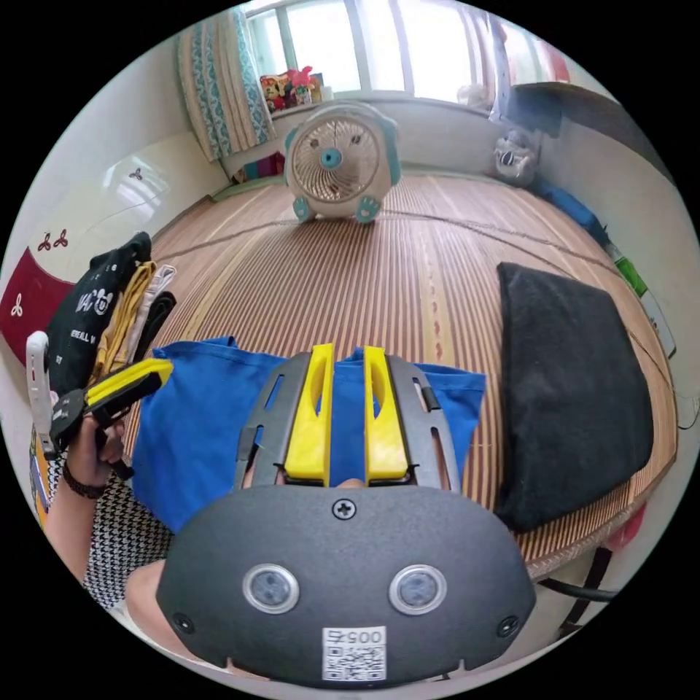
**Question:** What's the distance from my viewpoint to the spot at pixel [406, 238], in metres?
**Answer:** Depth: 0.392 metres.

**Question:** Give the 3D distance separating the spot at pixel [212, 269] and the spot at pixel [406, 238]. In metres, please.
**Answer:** Straight line: 0.481 metres.

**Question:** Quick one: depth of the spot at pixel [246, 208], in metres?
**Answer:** I'd say 0.699 metres.

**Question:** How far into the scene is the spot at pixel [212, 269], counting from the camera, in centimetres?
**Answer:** I'd estimate 42.9 centimetres.

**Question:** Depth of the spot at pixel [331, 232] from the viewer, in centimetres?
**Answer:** It's about 43.6 centimetres away.

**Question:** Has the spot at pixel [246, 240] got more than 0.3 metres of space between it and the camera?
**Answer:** Yes.

